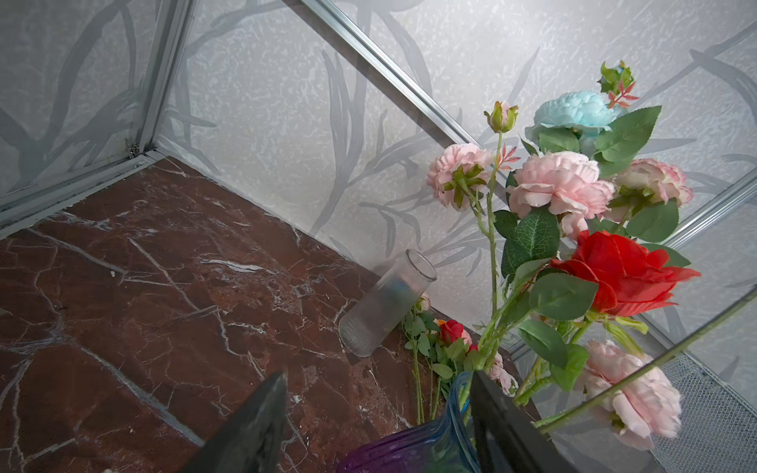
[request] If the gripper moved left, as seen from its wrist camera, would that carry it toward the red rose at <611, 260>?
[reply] no
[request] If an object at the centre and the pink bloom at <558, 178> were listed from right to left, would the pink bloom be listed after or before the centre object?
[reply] before
